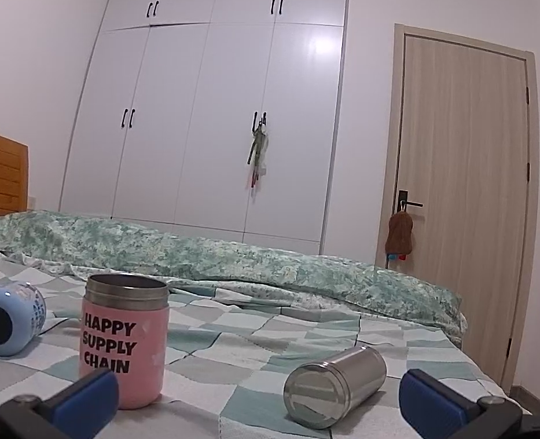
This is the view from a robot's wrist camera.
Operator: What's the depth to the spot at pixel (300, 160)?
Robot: 2.399 m or so.
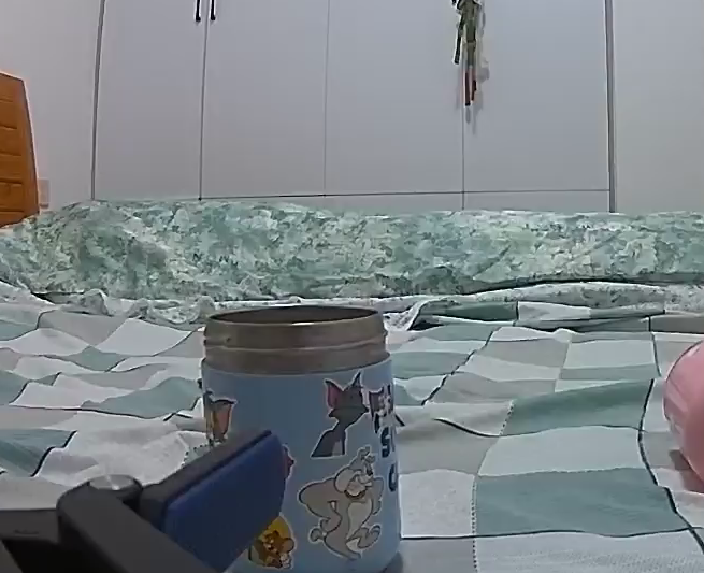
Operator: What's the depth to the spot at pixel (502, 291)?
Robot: 1.108 m or so.
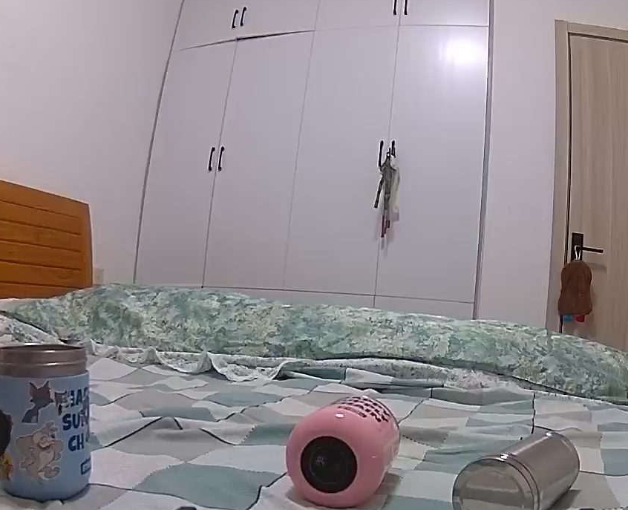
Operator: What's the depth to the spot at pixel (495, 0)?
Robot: 2.413 m or so.
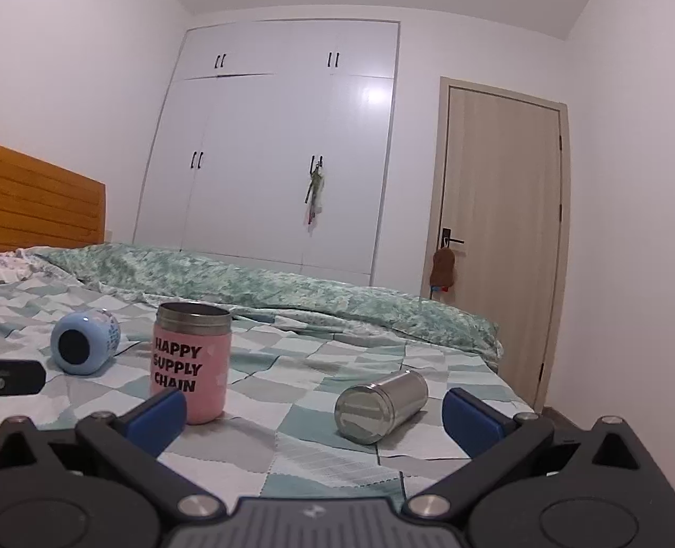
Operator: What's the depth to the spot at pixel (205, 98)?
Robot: 2.586 m or so.
